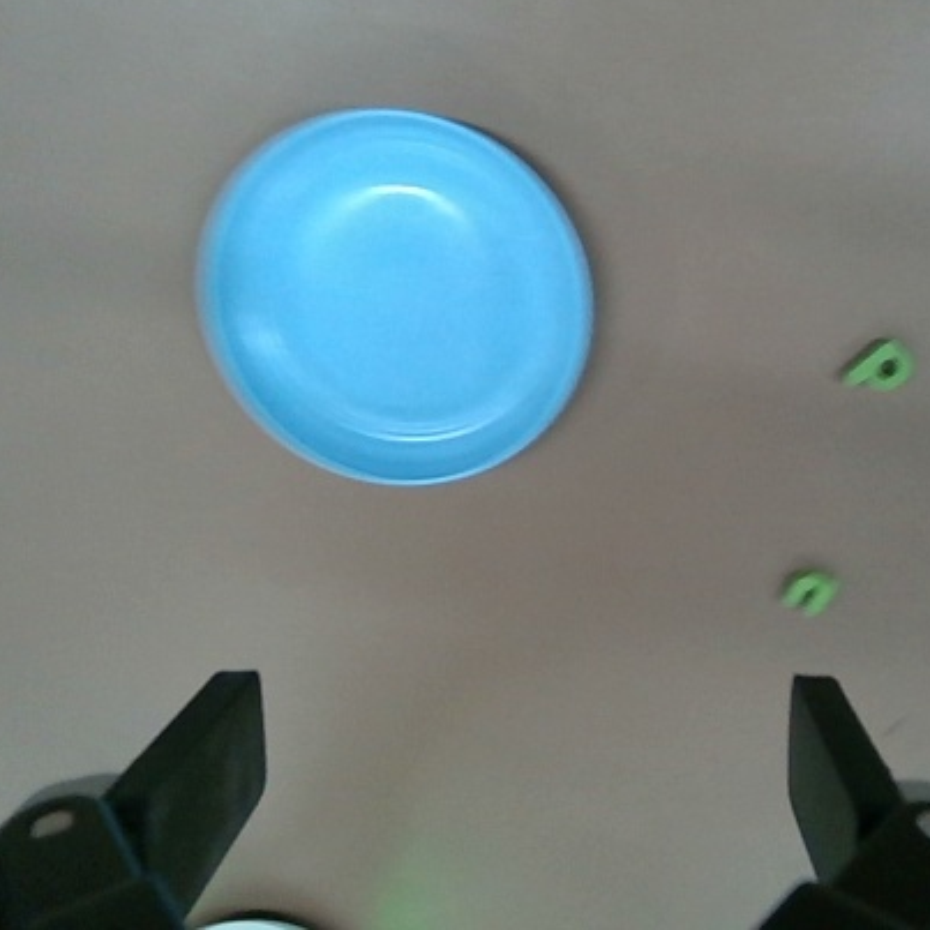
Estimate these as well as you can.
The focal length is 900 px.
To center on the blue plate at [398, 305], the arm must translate left.
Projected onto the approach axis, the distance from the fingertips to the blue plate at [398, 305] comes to 329 mm.
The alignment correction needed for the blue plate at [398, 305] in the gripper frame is 90 mm left and 77 mm up.
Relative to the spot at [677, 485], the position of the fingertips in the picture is lower.
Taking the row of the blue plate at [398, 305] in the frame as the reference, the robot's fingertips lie below it.
